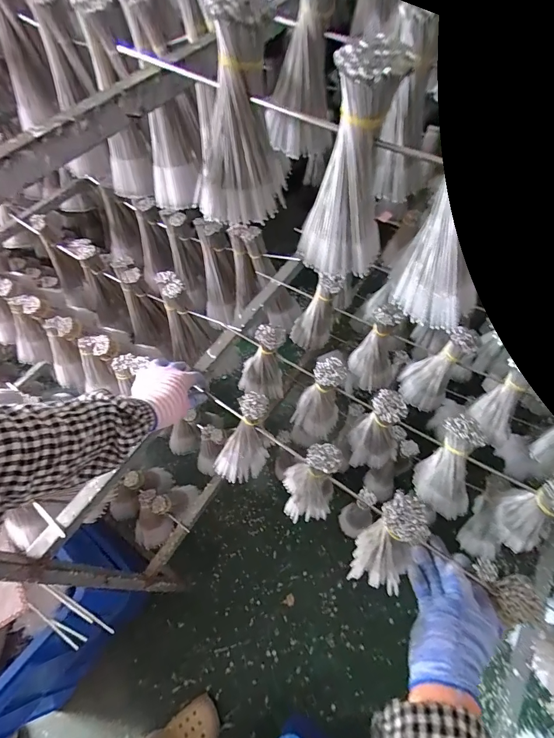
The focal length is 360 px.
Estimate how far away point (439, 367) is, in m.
0.58
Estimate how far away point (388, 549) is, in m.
0.46
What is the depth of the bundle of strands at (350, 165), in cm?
29.3
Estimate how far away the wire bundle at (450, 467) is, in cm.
55.8
